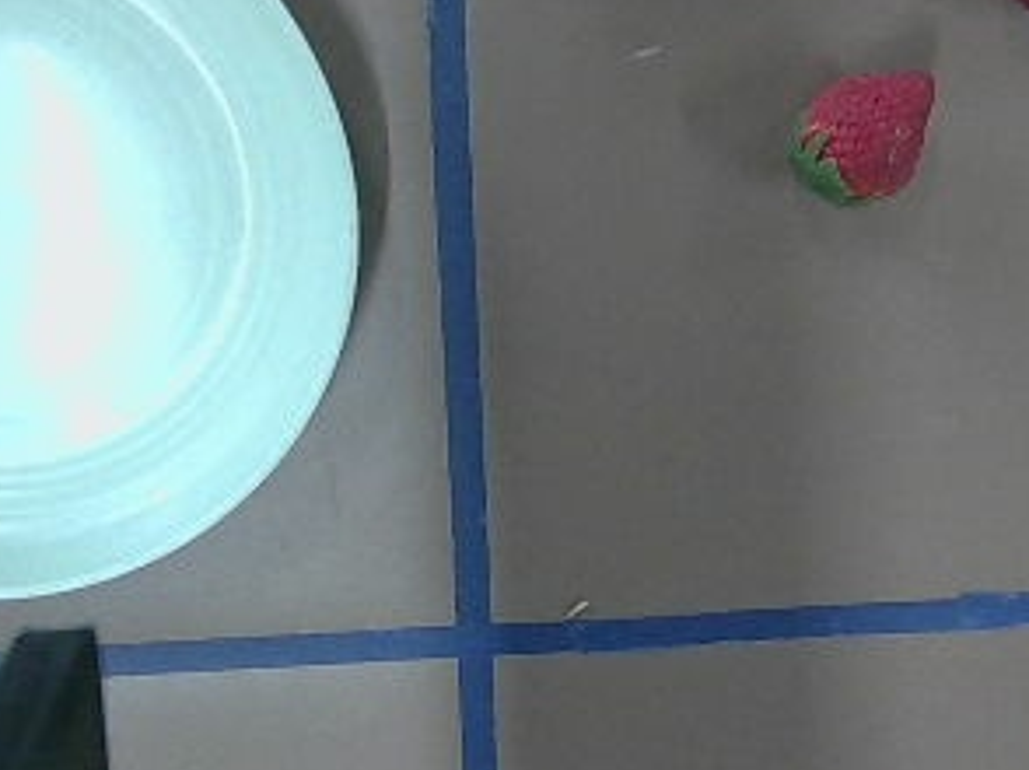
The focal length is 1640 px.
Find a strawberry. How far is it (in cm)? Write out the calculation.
Position in the image: (855, 152)
Edges: (796, 138), (922, 138)
Span in pixels = 922 - 796 = 126 px
Real span ~ 3.1 cm
Distance from the camera = focal length * real span / span in pixels = 1640 * 3.1 / 126 = 40.3 cm
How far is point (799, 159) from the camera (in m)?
0.42
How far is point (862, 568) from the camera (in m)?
0.47
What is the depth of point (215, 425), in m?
0.43
